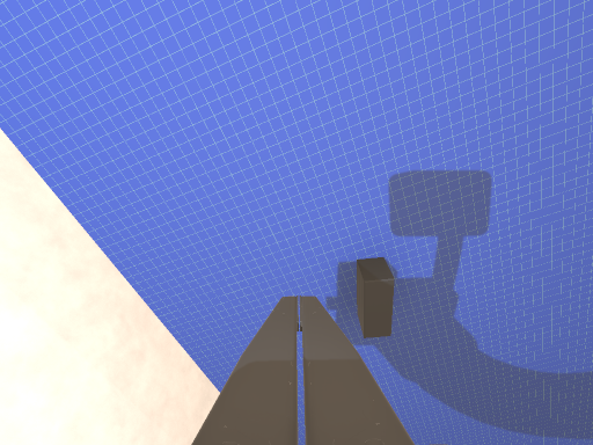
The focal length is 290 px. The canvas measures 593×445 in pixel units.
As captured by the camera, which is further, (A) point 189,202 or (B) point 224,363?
(B) point 224,363

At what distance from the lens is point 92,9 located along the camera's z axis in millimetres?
189

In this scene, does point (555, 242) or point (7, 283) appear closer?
point (555, 242)

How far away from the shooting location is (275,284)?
0.293 metres

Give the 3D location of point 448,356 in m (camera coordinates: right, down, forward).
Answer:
(0.182, 0.160, 0.344)

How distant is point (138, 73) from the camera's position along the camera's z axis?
0.676 feet

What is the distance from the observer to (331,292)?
0.298 m

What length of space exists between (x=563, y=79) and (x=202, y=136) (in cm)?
27.2

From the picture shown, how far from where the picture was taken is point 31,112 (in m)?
0.217

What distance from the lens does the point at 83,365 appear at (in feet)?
1.654

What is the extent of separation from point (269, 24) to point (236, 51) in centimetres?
2.8

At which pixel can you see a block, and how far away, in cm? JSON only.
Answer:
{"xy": [374, 297], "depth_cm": 25.6}

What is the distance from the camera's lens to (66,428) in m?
0.447

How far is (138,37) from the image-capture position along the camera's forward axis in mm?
196

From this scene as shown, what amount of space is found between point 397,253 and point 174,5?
26.3cm

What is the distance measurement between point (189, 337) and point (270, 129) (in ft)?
0.814

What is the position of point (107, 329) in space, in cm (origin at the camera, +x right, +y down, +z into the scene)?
(-37.5, 21.2, 57.0)

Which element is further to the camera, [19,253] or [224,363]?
[19,253]
